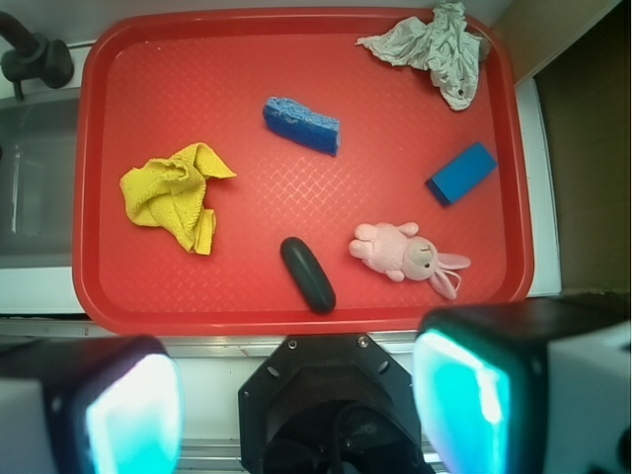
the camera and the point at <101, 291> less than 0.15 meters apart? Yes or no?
no

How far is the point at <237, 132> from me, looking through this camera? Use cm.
About 30.2 centimeters from the camera.

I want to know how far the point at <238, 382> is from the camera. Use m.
0.285 meters or so.

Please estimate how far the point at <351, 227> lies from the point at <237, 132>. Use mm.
~137 millimeters

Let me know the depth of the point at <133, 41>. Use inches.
12.2 inches, roughly.

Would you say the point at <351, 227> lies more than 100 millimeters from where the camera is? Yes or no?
yes

